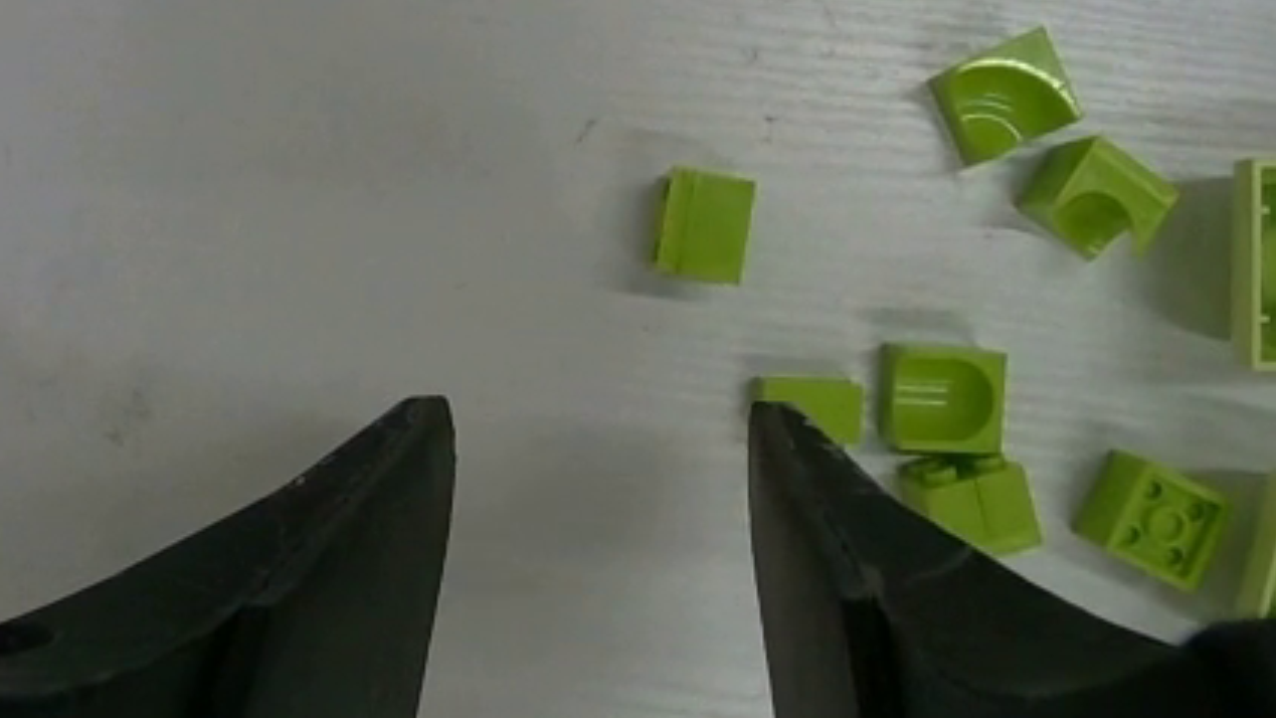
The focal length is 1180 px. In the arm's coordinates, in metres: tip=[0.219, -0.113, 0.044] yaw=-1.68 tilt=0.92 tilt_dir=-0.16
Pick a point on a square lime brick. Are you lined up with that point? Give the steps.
Square lime brick: at (704, 206)
Where the gripper would land if lowered straight down: (610, 405)
Gap right in the picture ≈ 0.014 m
Gap up in the picture ≈ 0.030 m
Picture right, in the arm's axes = (cos(yaw), sin(yaw)) = (cos(-1.68), sin(-1.68)) = (-0.109, -0.994)
Picture up, in the arm's axes = (-sin(yaw), cos(yaw)) = (0.994, -0.109)
Move = gap right × picture right + gap up × picture up = 0.014 × (-0.109, -0.994) + 0.030 × (0.994, -0.109) = (0.028, -0.017) m
New position = tip + move = (0.219, -0.113) + (0.028, -0.017) = (0.247, -0.130) m
Distance to move = √(0.028² + (-0.017)²) = 0.033 m
Lined up (within 0.02 m)? 0.033 ≥ 0.02, so no
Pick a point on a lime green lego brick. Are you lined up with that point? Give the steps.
Lime green lego brick: at (1006, 98)
Where the gripper would land if lowered straight down: (610, 405)
Gap right in the picture ≈ 0.061 m
Gap up in the picture ≈ 0.047 m
Picture right, in the arm's axes = (cos(yaw), sin(yaw)) = (cos(-1.68), sin(-1.68)) = (-0.109, -0.994)
Picture up, in the arm's axes = (-sin(yaw), cos(yaw)) = (0.994, -0.109)
Move = gap right × picture right + gap up × picture up = 0.061 × (-0.109, -0.994) + 0.047 × (0.994, -0.109) = (0.040, -0.066) m
New position = tip + move = (0.219, -0.113) + (0.040, -0.066) = (0.259, -0.179) m
Distance to move = √(0.040² + (-0.066)²) = 0.077 m
Lined up (within 0.02 m)? 0.077 ≥ 0.02, so no
